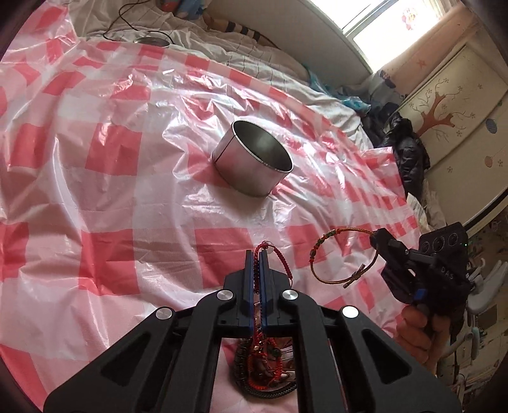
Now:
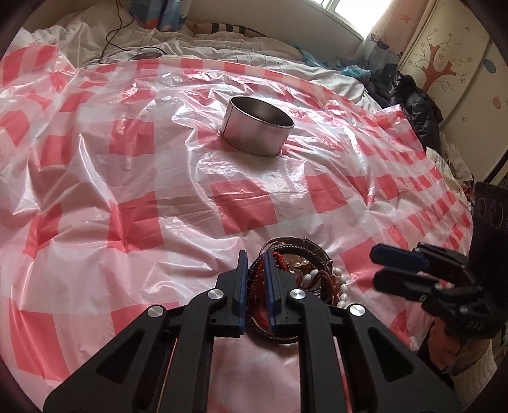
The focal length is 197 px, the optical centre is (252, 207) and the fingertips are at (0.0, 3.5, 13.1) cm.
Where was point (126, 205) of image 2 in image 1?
[99, 236]
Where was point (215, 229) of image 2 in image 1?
[194, 282]
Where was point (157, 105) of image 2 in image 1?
[149, 111]
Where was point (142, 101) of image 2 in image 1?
[134, 102]
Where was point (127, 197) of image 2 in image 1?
[101, 228]
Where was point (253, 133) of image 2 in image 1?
[249, 170]
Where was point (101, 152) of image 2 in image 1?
[77, 164]
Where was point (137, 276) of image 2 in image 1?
[113, 327]
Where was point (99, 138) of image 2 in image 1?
[76, 146]
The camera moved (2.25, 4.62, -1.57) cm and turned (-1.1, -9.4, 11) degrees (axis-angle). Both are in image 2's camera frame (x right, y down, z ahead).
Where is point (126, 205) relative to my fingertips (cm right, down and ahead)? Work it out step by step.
In image 1: (99, 236)
Lens distortion: too large to triangulate
Depth by eye ~ 15.8 cm
Right of the camera ~ -11.9 cm
Down from the camera ~ -0.2 cm
From the fingertips = (right, down, depth) - fingertips = (-11.9, -0.2, 15.8) - (0.0, 3.5, 13.1) = (-11.9, -3.7, 2.7) cm
If I closed now, would that point be between the fingertips? no
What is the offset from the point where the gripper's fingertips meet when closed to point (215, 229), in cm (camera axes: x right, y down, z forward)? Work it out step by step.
In image 1: (194, 282)
Lens distortion: too large to triangulate
Depth by eye ~ 17.1 cm
Right of the camera = (x - centre x) * depth / focal length = (215 - 252) * 17.1 / 197 = -3.2 cm
Down from the camera = (y - centre y) * depth / focal length = (229 - 207) * 17.1 / 197 = 1.9 cm
From the fingertips = (right, down, depth) - fingertips = (-3.2, 1.9, 17.1) - (0.0, 3.5, 13.1) = (-3.2, -1.6, 4.0) cm
If I closed now, would that point be between the fingertips? no
